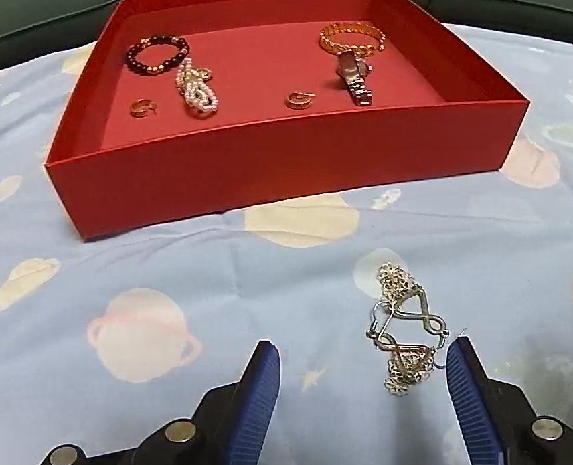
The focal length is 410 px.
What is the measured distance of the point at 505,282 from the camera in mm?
170

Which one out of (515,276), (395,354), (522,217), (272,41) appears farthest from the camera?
(272,41)

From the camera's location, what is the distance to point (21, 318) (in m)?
0.17

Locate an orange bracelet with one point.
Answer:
(353, 37)

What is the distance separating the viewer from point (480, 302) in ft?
0.54

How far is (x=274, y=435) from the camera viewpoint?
133mm

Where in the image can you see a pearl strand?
(197, 94)

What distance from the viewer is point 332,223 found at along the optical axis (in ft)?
0.64

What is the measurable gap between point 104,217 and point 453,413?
6.78 inches

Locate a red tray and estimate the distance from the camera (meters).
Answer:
(296, 160), 0.187 meters

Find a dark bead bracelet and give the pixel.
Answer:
[157,55]

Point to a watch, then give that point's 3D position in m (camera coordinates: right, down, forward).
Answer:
(357, 78), at (0.046, -0.108, 0.273)

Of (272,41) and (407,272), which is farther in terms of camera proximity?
(272,41)

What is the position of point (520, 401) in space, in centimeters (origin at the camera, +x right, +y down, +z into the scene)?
(5.2, 3.9, 7.7)

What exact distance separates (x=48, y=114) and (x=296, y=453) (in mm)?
293

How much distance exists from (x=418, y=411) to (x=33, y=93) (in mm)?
370

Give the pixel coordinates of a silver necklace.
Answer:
[405, 328]

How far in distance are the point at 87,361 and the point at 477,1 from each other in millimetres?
1007

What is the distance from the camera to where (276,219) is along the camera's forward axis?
0.20 m

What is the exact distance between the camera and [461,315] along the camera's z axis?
6.32 inches

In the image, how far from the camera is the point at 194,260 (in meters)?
0.18

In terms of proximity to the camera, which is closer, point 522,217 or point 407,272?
point 407,272

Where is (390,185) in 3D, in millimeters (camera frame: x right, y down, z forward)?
(54, -25, 212)
